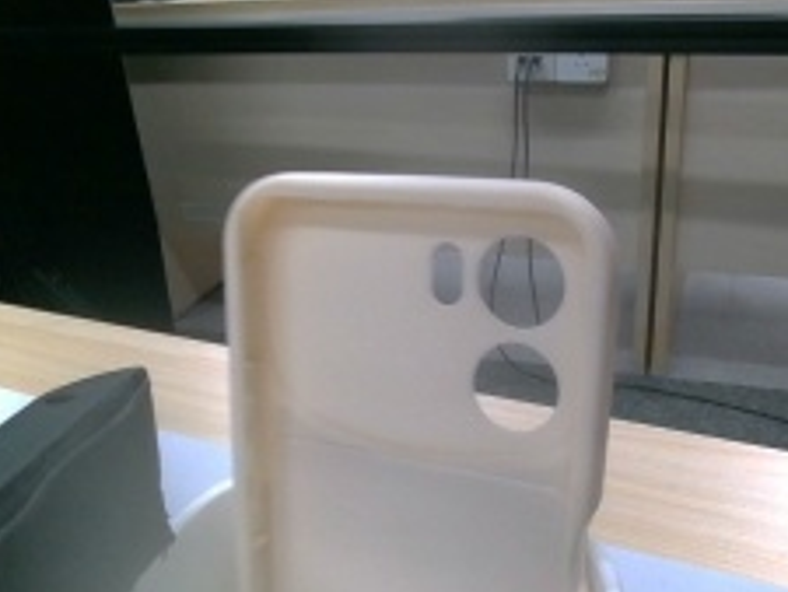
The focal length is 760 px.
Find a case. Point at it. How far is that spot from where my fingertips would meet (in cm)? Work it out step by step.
Where the fingertips would meet: pixel (510, 389), depth: about 11.2 cm
Case: pixel (418, 488), depth: about 16.4 cm
Forward = object depth - fingertip depth = 16.4 - 11.2 = 5.2 cm
Right of the fingertips: about -1.6 cm
Down from the fingertips: about 2.4 cm
Straight-line distance = sqrt(forward^2 + right^2 + down^2) = sqrt(5.2^2 + (-1.6)^2 + 2.4^2) = 5.9 cm
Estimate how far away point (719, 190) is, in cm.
128.8
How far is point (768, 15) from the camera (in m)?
0.819
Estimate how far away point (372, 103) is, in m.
1.426
